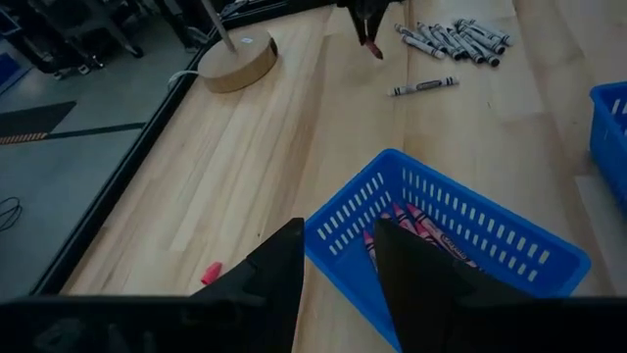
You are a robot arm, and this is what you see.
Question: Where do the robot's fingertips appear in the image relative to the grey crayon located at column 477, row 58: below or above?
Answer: The robot's fingertips appear below the grey crayon located at column 477, row 58 in the image.

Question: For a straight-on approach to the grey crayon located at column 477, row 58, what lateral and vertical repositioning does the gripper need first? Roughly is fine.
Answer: It needs 18 centimeters to the right and 6 centimeters up.

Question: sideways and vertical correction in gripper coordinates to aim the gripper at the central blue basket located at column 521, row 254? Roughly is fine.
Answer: The in-plane displacement from the gripper axis to the central blue basket located at column 521, row 254 amounts to 13 centimeters to the right and 6 centimeters down.

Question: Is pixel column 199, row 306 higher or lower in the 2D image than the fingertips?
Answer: Pixel column 199, row 306 is lower in the 2D image.

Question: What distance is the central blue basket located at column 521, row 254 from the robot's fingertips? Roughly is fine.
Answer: 17 centimeters in a straight line.

